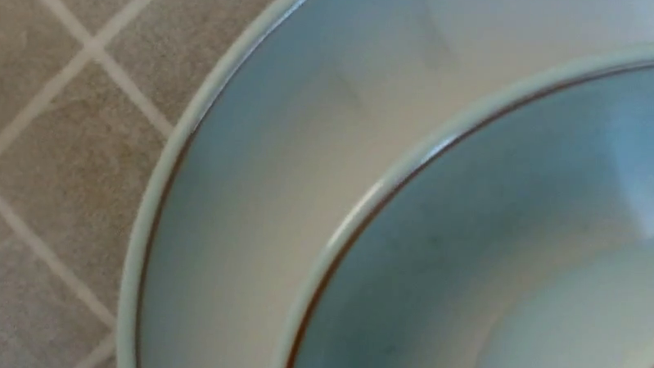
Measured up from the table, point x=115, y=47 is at 0.0 in.
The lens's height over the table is 6.6 in.
